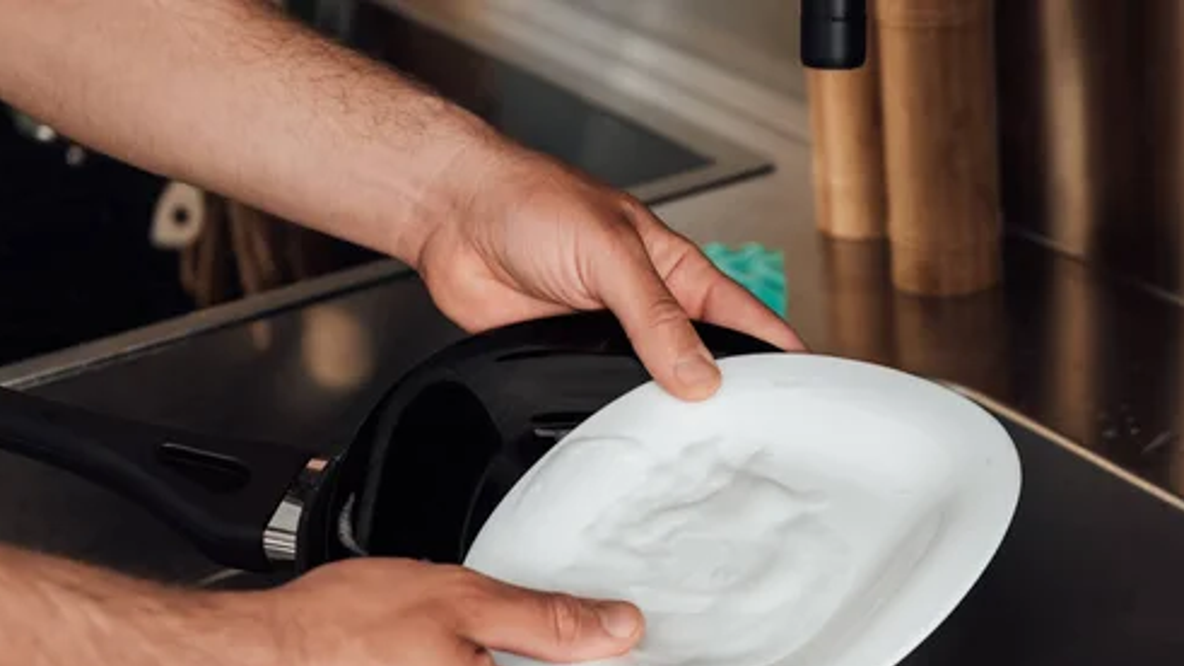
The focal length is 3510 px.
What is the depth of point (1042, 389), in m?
1.60
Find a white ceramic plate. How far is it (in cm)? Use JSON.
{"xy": [760, 539], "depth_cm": 130.2}
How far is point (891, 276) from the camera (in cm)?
172.7
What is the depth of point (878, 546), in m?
1.29
